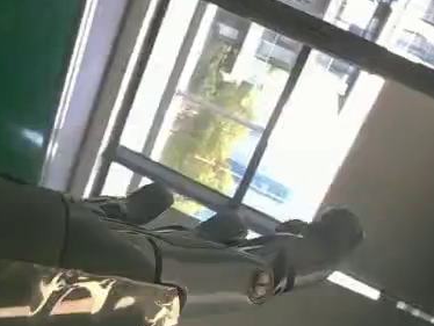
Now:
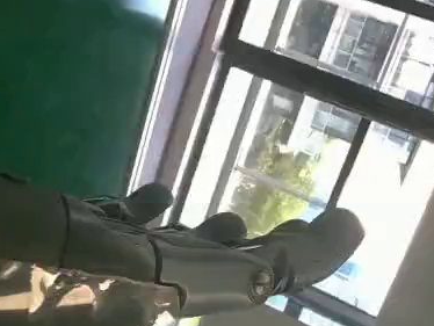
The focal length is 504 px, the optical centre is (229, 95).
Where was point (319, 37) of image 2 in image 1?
out of view
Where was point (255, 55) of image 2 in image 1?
out of view
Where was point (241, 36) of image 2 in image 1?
out of view
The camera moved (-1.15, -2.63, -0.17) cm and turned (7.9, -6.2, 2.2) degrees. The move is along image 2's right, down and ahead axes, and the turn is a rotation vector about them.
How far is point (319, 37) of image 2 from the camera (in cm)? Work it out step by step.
In image 1: out of view, so can't triangulate
Depth by eye ≈ 293.7 cm
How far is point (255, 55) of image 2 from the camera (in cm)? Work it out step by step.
In image 1: out of view, so can't triangulate
Depth by eye ≈ 307.4 cm
